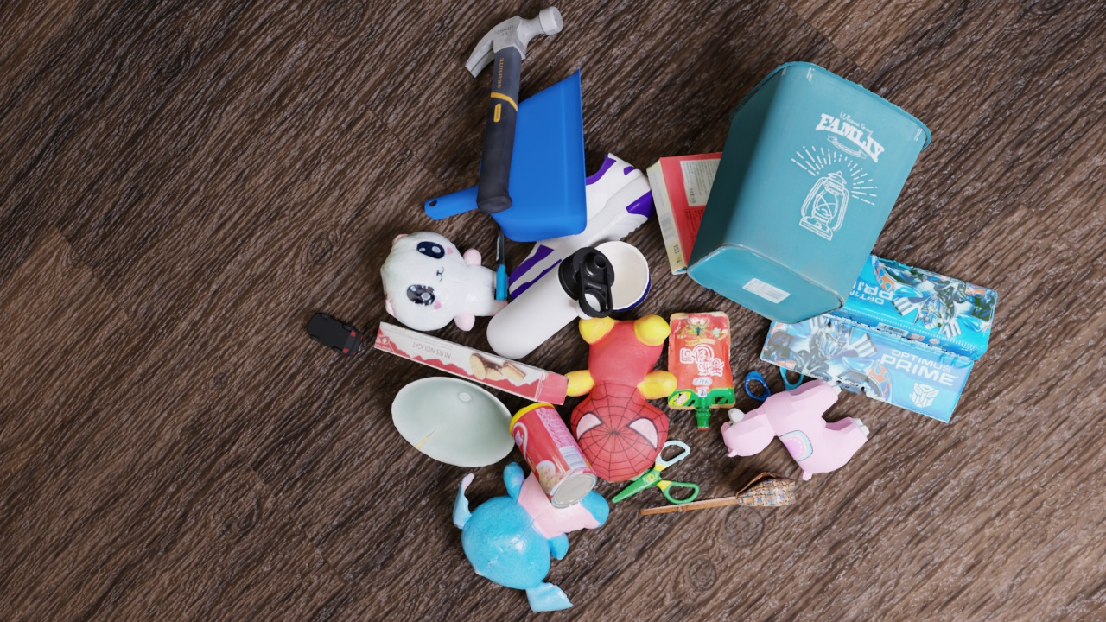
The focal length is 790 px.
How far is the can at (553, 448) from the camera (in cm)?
99.8
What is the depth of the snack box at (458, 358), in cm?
104.0
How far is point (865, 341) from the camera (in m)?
0.946
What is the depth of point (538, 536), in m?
0.991
